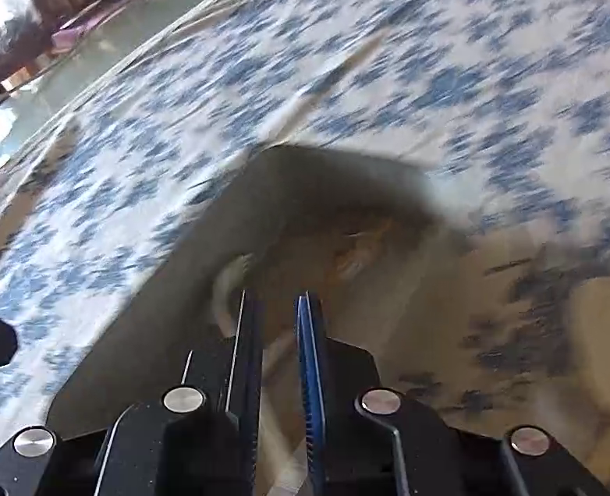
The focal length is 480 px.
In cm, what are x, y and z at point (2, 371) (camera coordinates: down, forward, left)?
(9.5, 28.7, 21.2)

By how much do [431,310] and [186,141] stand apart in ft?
0.899

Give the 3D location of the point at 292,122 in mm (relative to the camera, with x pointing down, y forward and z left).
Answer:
(-101, 380, 9)

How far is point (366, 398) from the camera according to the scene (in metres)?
0.083

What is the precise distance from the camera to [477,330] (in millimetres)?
221

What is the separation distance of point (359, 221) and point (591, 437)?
176mm

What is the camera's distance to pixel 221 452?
0.074 meters

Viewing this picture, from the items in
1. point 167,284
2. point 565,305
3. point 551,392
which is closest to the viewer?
point 551,392

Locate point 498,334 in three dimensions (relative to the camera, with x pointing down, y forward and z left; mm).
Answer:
(43, 216, -93)

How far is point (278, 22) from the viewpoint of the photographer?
54.2cm

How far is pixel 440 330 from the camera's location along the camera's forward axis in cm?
22.8

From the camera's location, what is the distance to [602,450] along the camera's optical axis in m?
0.162

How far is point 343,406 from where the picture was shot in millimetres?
84

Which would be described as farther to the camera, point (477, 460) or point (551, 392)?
point (551, 392)

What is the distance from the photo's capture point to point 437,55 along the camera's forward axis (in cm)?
38.7

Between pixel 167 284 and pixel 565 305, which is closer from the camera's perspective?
pixel 565 305

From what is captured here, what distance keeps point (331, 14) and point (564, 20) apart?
26.8 cm

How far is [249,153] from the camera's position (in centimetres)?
36.8

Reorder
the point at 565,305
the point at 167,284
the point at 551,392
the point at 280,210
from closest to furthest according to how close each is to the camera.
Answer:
1. the point at 551,392
2. the point at 565,305
3. the point at 167,284
4. the point at 280,210

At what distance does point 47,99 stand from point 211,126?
1.299 feet

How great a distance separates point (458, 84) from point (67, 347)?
34.7 centimetres

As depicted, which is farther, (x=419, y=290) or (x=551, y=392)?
(x=419, y=290)

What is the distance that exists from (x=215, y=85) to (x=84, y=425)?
0.370 m
